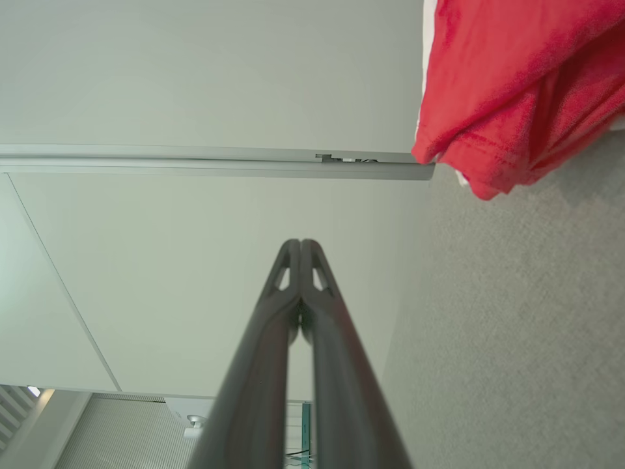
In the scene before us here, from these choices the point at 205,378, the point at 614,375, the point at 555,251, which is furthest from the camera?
the point at 205,378

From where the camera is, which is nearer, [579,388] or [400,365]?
[579,388]

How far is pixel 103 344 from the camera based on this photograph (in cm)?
110.9

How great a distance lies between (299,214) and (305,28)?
15.36 inches

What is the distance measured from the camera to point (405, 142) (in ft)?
2.239

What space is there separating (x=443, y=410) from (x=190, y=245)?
2.338 feet

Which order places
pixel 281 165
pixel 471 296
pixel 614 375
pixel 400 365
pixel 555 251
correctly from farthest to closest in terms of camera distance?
1. pixel 281 165
2. pixel 400 365
3. pixel 471 296
4. pixel 555 251
5. pixel 614 375

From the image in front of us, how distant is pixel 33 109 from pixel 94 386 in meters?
1.063

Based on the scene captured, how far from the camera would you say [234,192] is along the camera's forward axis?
751mm

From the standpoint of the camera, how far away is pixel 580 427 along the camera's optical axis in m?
0.162

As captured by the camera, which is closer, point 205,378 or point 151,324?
point 151,324

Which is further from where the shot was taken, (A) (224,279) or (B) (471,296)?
(A) (224,279)

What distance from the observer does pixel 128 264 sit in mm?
885

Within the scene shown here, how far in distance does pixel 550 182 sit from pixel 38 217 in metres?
1.042

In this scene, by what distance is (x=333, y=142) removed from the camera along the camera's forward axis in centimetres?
68.4

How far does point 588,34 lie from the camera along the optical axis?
0.306 ft

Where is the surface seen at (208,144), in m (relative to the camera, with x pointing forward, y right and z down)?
(0.686, -0.227, -0.195)

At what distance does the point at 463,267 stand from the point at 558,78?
193 mm

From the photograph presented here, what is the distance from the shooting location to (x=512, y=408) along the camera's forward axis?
21.5cm

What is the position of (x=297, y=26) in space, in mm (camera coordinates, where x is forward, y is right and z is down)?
(555, -26, -367)

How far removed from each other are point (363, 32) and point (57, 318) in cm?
121.7

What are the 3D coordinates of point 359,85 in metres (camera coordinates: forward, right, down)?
(0.616, 0.091, -0.288)

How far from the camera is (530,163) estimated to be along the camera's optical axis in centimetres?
13.6
